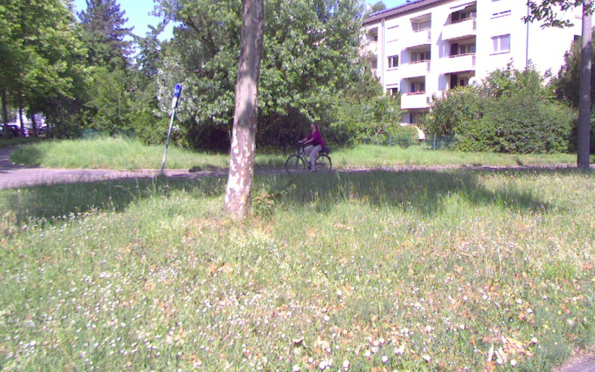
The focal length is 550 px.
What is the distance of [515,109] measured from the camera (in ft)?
101

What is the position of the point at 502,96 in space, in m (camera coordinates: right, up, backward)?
(12.08, 5.04, -31.62)

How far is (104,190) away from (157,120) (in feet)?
65.4

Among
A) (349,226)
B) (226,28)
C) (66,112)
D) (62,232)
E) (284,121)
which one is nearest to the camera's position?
(62,232)

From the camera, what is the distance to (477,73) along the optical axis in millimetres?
43036

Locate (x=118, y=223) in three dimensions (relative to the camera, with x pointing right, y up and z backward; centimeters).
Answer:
(-238, -47, -739)

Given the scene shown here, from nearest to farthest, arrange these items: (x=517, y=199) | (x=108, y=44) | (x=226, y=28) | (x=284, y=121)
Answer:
(x=517, y=199)
(x=226, y=28)
(x=284, y=121)
(x=108, y=44)

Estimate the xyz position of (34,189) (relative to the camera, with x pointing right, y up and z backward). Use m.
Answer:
(-4.98, -0.06, -10.54)

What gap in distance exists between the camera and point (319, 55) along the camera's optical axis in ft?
74.9

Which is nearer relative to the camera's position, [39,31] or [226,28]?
[226,28]

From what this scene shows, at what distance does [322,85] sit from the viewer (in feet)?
78.4

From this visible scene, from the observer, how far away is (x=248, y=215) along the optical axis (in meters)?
7.58

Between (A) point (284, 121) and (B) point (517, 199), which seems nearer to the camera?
(B) point (517, 199)

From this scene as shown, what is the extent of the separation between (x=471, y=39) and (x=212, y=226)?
4297cm

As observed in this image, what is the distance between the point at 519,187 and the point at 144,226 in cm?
859

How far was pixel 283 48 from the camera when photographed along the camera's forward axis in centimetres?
2320

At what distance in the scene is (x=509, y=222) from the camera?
7.94 metres

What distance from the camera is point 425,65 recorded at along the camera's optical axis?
47662 mm

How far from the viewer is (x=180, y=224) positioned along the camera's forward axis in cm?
717

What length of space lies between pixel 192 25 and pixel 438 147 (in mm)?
15544

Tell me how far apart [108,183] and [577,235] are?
10.8 metres

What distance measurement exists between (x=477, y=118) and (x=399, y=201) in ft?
72.0

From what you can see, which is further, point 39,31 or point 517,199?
point 39,31
